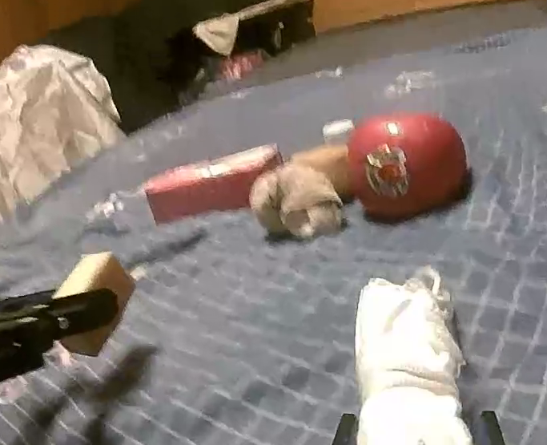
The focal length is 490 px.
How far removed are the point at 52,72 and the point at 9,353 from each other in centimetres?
164.0

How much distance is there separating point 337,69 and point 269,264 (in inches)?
34.70

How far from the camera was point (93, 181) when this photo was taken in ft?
3.072

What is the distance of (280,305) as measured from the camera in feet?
0.884

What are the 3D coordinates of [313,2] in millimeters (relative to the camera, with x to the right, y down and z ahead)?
(124, -1019, 2124)

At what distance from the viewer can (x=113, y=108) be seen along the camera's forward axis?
1.801m

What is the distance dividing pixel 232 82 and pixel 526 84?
1252 mm

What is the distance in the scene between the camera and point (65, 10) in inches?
80.94

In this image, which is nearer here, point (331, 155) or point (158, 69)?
point (331, 155)

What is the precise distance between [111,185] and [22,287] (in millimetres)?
326

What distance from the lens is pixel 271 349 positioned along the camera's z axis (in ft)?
0.765

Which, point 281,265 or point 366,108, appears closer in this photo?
point 281,265

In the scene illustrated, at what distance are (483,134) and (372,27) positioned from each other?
1499mm

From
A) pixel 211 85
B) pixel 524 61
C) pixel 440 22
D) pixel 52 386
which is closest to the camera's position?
pixel 52 386

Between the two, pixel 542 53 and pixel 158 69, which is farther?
pixel 158 69

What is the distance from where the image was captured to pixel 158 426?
0.211 metres

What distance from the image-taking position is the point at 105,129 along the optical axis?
65.50 inches

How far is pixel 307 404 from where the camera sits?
186 mm

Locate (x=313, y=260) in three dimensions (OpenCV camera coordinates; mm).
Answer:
(25, 23, 303)

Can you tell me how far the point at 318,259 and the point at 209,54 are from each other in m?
1.839

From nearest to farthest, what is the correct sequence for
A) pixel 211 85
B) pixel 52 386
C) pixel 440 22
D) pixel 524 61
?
pixel 52 386 < pixel 524 61 < pixel 440 22 < pixel 211 85

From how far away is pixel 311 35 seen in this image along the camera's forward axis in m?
2.160

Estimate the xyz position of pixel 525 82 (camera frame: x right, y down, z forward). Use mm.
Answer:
(289, -180, 521)
